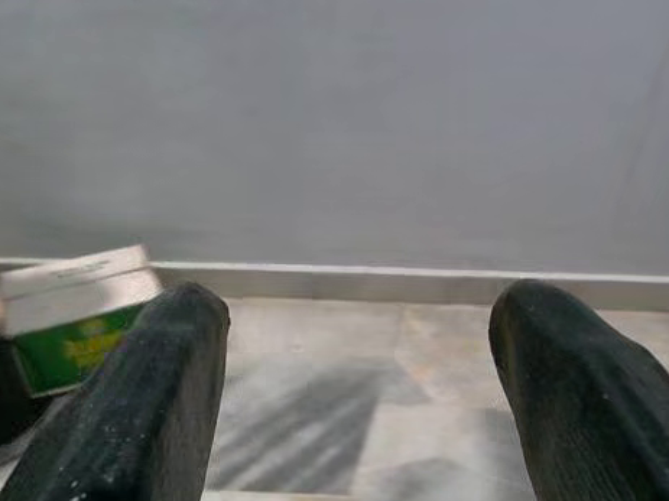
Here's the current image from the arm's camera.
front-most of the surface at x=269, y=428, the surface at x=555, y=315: the surface at x=555, y=315
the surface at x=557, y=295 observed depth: 9.0 centimeters
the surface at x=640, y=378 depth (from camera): 6.8 centimeters
